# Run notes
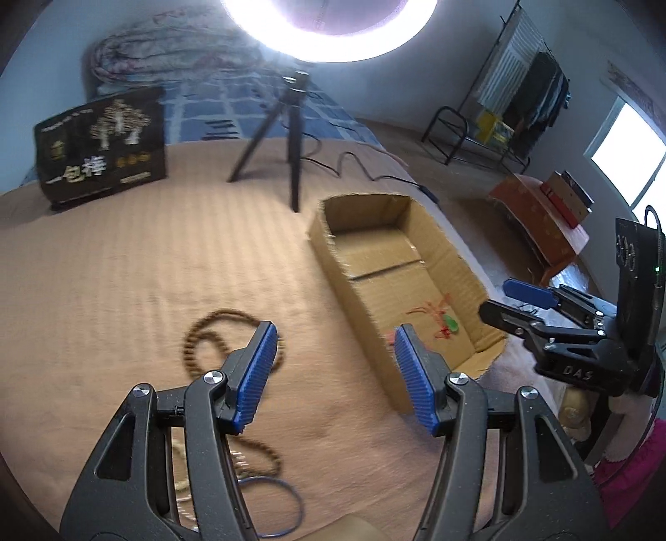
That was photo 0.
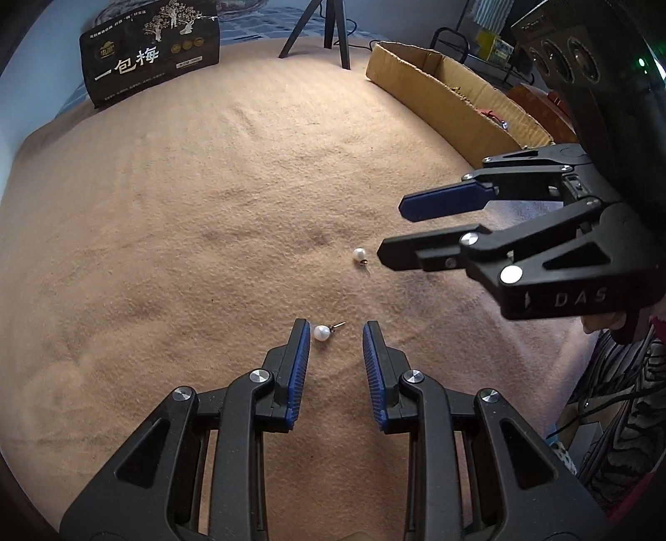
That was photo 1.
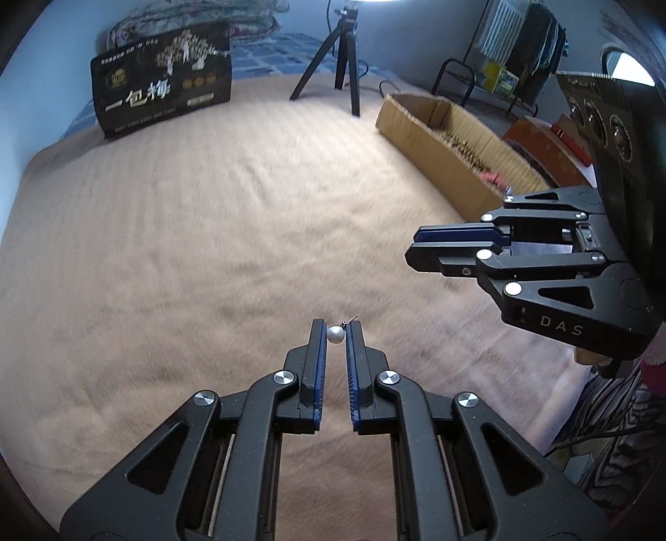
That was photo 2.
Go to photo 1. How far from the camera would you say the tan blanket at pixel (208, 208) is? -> 16.5 centimetres
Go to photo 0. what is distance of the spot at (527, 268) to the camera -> 118.0 centimetres
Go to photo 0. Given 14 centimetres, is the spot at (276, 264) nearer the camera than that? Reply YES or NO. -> NO
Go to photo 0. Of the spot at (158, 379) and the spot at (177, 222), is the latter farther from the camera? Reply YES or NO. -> YES
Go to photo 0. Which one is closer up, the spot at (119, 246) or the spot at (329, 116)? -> the spot at (119, 246)
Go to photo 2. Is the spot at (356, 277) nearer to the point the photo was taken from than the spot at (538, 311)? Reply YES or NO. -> NO
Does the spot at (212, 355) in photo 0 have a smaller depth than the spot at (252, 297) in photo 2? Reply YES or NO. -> NO
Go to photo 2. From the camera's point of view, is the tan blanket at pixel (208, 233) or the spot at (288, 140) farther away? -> the spot at (288, 140)
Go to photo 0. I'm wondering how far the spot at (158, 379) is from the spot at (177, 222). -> 20.4 centimetres
